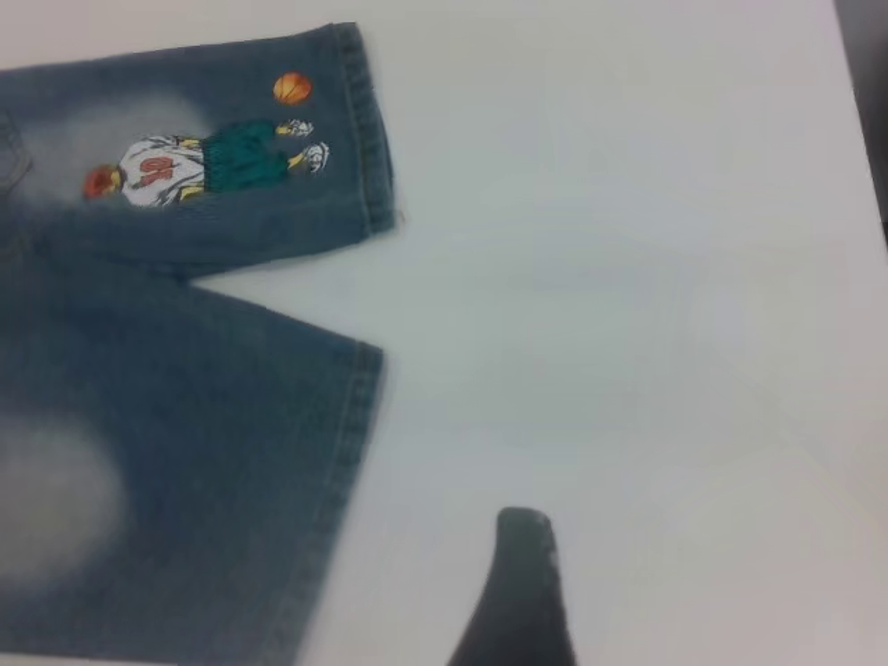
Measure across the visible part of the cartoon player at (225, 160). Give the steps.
Actual size: about 16.9 cm
Endpoints: (85, 182), (325, 145)
Apparent size = sqrt((325 - 85)^2 + (182 - 145)^2) = 243 px
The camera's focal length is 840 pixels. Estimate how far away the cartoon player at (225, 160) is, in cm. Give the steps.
Distance from the camera = focal length * actual size / apparent size = 840 * 16.9 / 243 = 58.4 cm
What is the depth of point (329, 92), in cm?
60.9
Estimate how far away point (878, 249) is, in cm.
50.7
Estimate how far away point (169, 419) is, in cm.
50.0
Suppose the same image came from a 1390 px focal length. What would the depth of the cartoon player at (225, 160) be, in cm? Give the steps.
Distance from the camera = focal length * actual size / apparent size = 1390 * 16.9 / 243 = 96.7 cm
